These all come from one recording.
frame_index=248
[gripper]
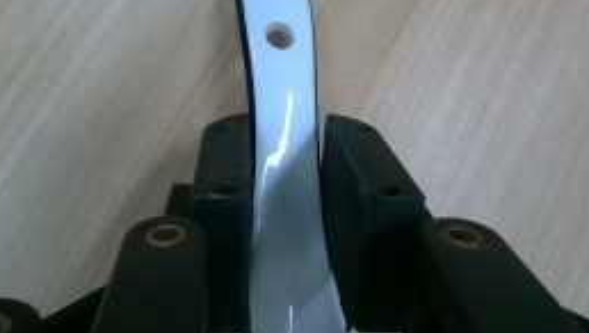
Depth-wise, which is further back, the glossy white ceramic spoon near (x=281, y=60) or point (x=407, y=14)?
My answer is point (x=407, y=14).
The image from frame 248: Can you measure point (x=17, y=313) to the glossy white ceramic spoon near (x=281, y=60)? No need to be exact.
Roughly 63 mm.
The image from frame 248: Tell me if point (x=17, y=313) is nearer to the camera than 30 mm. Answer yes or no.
no
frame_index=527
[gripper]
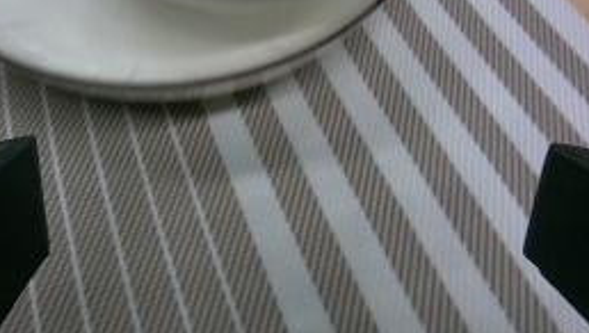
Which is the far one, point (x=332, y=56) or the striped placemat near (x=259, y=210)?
Probably point (x=332, y=56).
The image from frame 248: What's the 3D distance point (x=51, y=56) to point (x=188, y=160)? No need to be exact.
roughly 40 mm
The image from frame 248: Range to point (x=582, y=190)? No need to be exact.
I'd say 129 mm.
